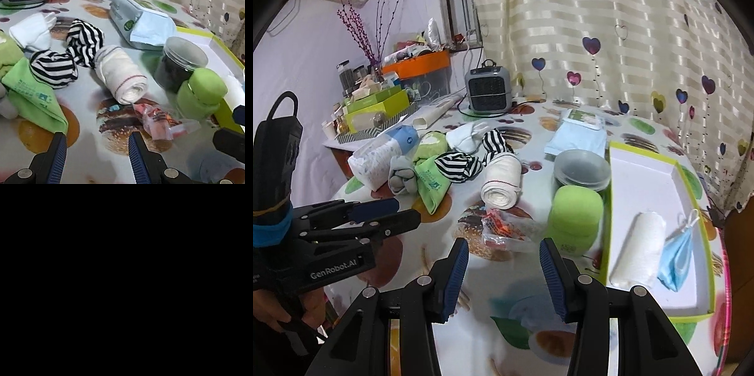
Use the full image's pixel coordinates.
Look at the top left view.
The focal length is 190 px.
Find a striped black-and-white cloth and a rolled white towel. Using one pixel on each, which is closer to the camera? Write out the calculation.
Striped black-and-white cloth: at (66, 56), depth ≈ 23.3 cm
Rolled white towel: at (123, 76), depth ≈ 20.9 cm
Comparison: 20.9 < 23.3
Closer to the camera: rolled white towel
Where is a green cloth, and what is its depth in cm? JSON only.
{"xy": [31, 94], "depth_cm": 18.9}
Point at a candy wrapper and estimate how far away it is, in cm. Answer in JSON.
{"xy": [161, 121], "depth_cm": 17.9}
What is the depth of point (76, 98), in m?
0.23
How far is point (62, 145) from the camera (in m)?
0.11
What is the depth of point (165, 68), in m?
0.25
